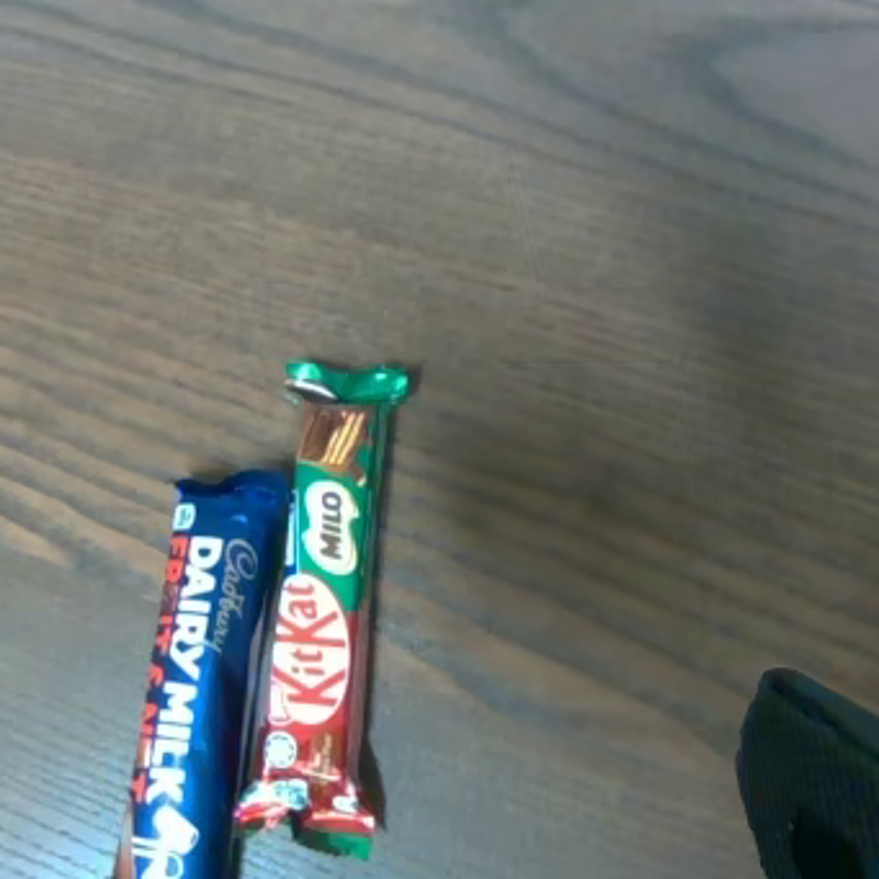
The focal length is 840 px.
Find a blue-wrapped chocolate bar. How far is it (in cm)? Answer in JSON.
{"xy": [230, 514], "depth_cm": 25.1}
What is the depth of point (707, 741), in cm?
23.8
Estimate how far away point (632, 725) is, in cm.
24.1
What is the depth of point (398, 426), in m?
0.277
